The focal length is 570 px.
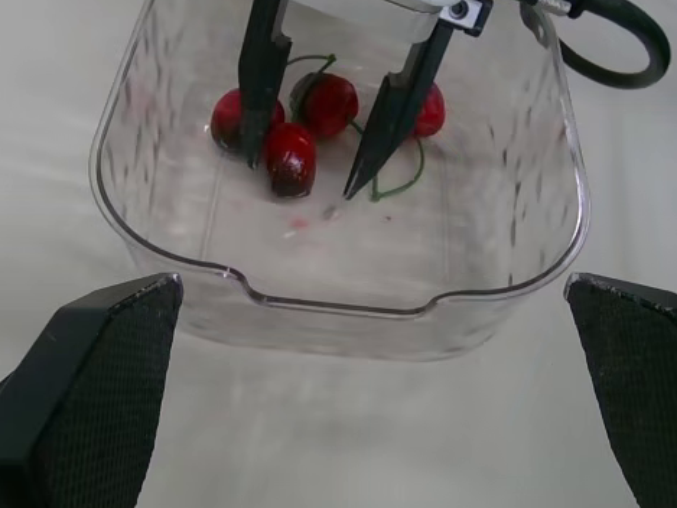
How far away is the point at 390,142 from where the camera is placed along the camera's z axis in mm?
215

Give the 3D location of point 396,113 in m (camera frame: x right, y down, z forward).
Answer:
(0.021, -0.051, 0.205)

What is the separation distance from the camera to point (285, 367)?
0.710 feet

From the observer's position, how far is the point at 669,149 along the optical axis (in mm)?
297

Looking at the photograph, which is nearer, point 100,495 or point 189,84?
point 100,495

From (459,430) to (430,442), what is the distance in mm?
12

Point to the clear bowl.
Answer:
[337,300]

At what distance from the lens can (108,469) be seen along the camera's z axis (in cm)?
6.9

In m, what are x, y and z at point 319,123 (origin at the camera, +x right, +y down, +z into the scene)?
(-0.009, -0.060, 0.258)

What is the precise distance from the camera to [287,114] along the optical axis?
0.874 ft

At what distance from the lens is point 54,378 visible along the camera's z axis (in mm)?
62

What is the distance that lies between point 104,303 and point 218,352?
0.143m

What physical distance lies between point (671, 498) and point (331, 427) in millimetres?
145

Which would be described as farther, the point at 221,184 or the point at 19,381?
the point at 221,184

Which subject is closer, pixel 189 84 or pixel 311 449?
pixel 311 449

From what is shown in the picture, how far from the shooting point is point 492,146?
0.916 ft

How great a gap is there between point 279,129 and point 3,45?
0.160 metres

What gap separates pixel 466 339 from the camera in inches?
8.93
